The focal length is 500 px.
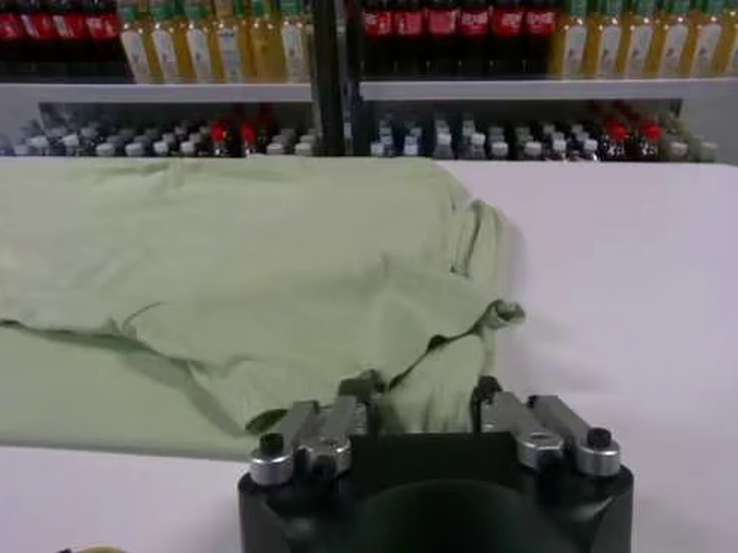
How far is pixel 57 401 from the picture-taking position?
0.25 m

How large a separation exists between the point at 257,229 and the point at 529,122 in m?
1.17

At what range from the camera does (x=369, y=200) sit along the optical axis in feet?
1.38

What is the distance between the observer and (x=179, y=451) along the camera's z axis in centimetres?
21.8

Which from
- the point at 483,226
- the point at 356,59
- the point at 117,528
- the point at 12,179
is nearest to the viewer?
the point at 117,528

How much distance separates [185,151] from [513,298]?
1155 mm

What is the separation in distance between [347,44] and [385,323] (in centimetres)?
95.3

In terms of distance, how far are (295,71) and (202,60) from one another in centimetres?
21.4

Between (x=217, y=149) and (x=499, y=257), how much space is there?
1076 mm

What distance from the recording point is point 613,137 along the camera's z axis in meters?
1.16

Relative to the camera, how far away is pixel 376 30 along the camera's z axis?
43.23 inches

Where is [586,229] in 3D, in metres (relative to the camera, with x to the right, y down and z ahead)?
(0.165, -0.036, 0.364)

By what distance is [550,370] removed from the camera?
244mm

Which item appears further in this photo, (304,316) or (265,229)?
(265,229)

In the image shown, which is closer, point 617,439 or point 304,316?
point 617,439

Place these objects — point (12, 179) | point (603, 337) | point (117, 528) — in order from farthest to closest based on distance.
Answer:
point (12, 179) → point (603, 337) → point (117, 528)

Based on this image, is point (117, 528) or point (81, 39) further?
point (81, 39)

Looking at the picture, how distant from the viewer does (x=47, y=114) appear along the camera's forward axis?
1.46m

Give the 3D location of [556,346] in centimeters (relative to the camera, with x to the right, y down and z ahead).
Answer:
(10.1, 3.7, 25.8)

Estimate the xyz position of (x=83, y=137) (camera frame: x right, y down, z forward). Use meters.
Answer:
(-0.724, -0.354, 1.317)

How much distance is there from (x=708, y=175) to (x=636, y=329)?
0.887 feet

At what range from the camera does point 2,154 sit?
1.30 m

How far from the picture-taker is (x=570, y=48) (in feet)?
3.52
